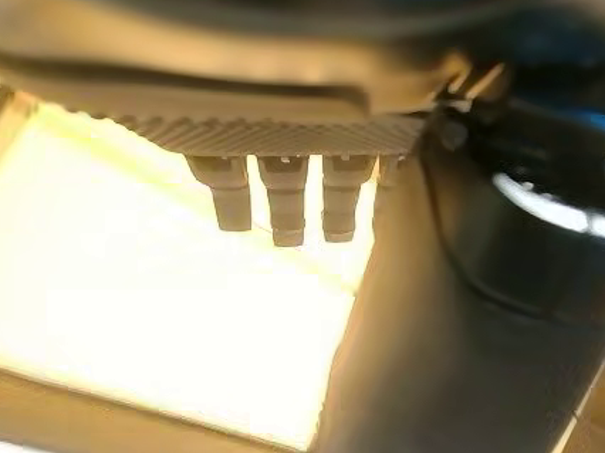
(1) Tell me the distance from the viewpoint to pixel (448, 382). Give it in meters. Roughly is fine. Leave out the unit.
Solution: 0.06
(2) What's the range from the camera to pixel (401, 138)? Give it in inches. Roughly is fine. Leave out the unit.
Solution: 3
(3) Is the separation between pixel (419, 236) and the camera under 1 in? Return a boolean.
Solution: false
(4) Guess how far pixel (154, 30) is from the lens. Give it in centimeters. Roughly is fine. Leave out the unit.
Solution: 5
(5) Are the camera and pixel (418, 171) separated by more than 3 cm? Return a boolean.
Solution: true
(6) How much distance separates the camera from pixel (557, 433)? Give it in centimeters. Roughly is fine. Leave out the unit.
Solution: 6
